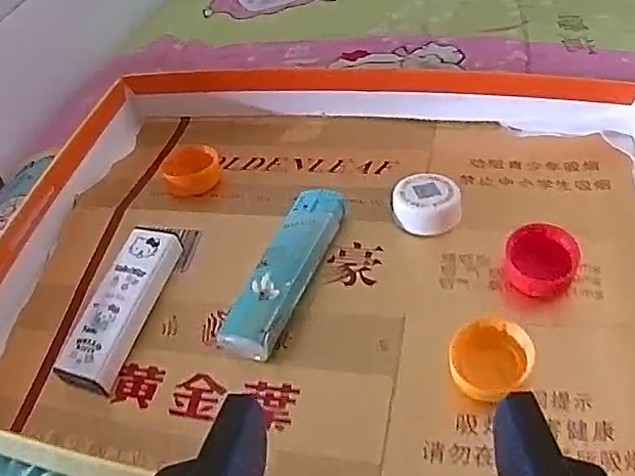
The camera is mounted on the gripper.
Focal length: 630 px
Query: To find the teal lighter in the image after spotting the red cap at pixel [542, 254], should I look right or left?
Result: Left.
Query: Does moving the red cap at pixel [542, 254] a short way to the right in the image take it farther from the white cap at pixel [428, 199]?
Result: Yes.
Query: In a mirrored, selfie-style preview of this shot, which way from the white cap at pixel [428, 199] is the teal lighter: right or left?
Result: Right.
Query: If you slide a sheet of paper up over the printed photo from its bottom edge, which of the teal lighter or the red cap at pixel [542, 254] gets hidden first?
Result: The teal lighter.
